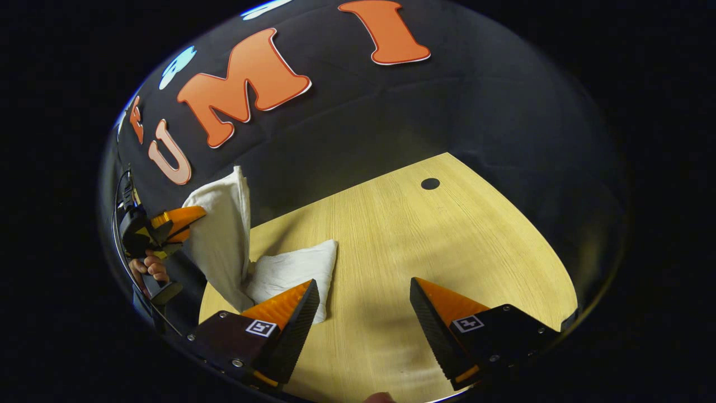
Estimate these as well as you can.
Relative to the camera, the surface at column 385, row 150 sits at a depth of nineteen inches.
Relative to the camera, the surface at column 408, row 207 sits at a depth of seventeen inches.
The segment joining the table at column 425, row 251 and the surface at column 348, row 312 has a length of eight inches.
